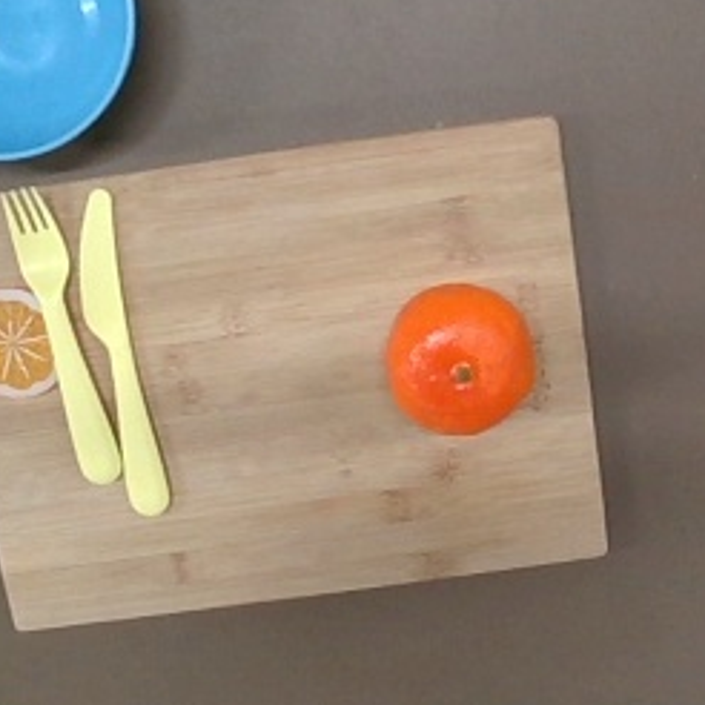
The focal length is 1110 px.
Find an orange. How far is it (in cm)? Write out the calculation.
Location: (459, 342)
Edges: (385, 359), (534, 359)
Apparent size = 534 - 385 = 149 px
Physical size ≈ 7.1 cm
Depth = focal length × physical size / apparent size = 1110 × 7.1 / 149 = 52.9 cm
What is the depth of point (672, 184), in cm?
57.8
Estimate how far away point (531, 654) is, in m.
0.623
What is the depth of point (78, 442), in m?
0.580
